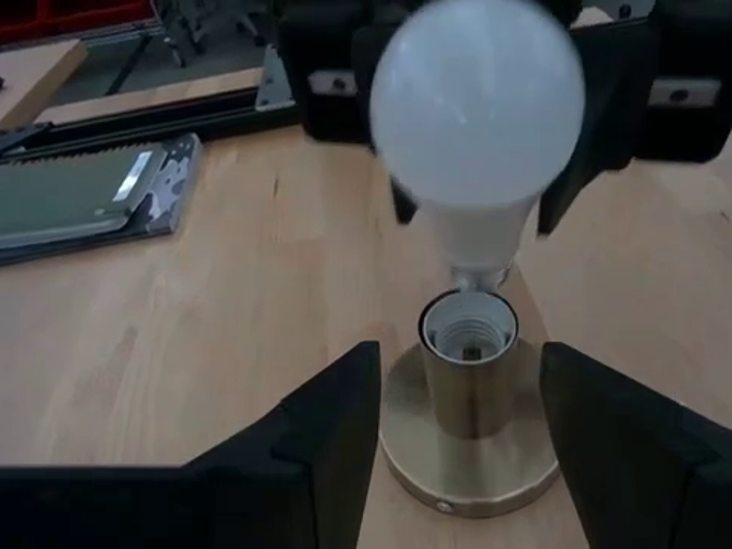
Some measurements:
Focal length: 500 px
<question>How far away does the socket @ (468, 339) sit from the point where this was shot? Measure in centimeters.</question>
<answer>19.8 cm</answer>
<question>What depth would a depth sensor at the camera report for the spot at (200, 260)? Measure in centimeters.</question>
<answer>38.0 cm</answer>
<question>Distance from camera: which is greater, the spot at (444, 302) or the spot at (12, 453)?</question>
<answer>the spot at (12, 453)</answer>
